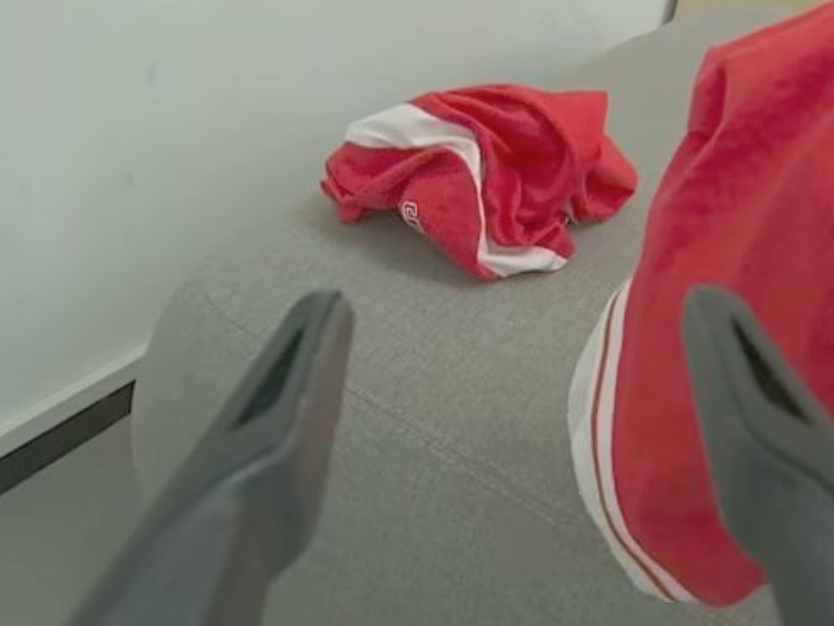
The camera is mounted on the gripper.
### What would you say the width of the cloth at (493, 162) is? Answer in meters.
0.119 m

### wondering how long the cloth at (493, 162) is
Answer in meters.
0.194 m

